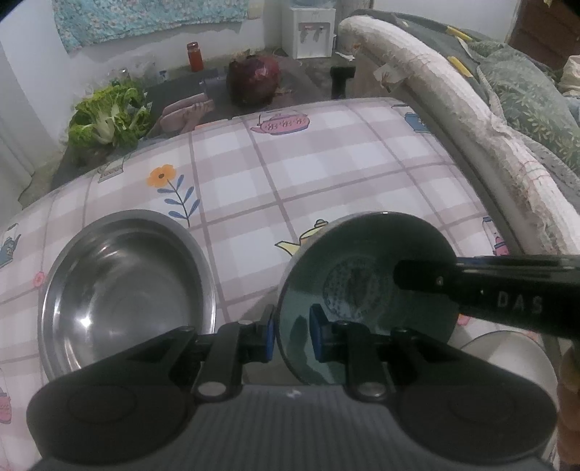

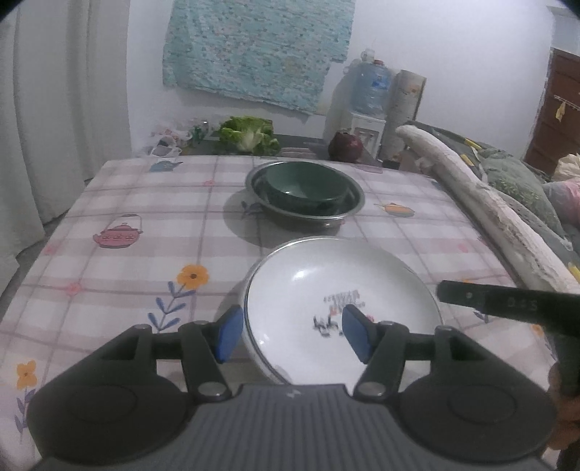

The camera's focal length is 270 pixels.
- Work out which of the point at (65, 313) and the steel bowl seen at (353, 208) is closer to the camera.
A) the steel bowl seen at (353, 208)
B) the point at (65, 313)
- B)
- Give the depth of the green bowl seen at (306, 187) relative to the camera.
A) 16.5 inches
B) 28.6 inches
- A)
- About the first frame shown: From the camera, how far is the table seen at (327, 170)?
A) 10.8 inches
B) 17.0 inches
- A)
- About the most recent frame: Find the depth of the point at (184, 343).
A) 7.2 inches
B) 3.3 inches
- B)
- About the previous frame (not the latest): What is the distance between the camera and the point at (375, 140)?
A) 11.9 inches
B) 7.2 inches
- A)
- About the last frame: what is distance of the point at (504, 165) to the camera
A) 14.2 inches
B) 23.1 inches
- B)
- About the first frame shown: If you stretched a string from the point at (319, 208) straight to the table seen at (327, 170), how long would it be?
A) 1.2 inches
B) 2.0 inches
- B)
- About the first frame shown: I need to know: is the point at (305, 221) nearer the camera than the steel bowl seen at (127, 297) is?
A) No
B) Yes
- A)
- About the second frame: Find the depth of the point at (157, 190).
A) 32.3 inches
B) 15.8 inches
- B)
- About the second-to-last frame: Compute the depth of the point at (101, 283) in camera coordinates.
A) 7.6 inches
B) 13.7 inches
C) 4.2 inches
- A)
